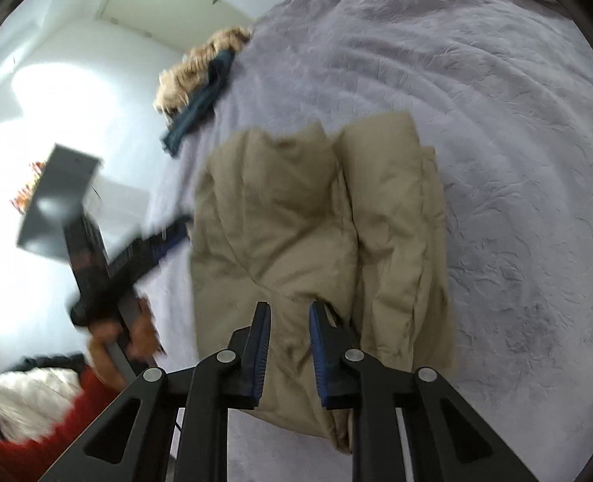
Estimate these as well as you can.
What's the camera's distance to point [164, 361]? 48.9 cm
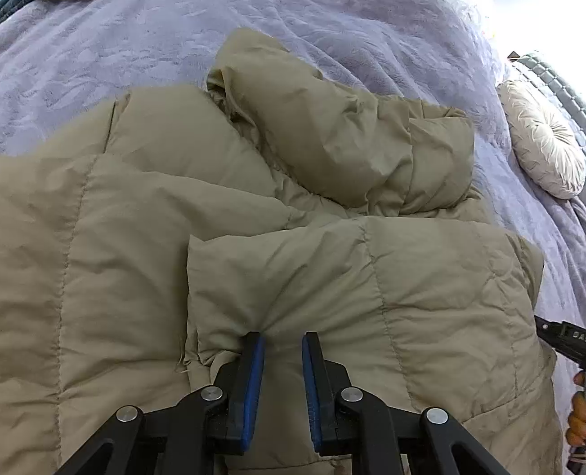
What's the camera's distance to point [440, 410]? 6.0 cm
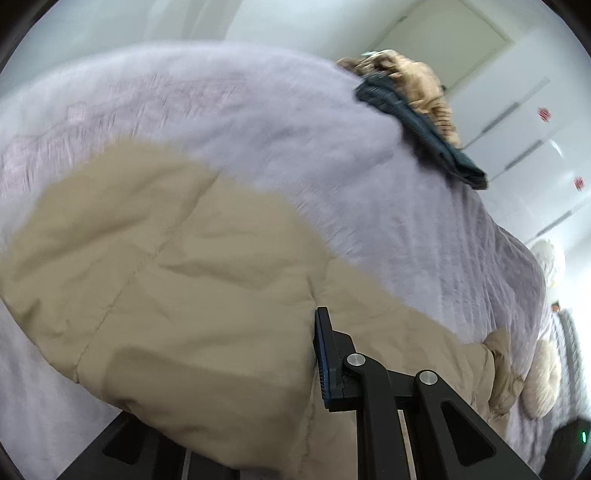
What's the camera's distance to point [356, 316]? 14.0 cm
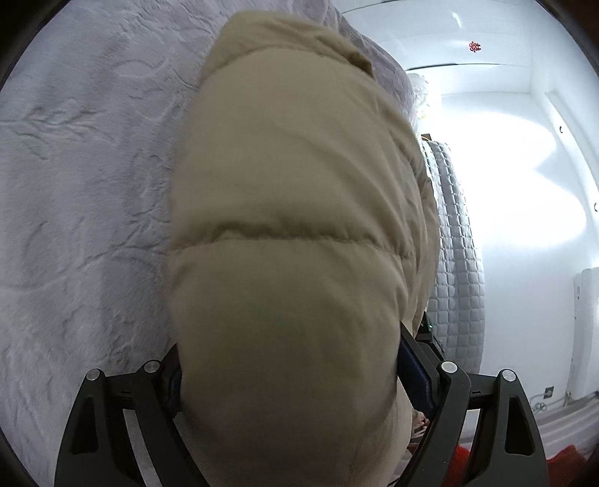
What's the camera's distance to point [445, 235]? 116.8 cm
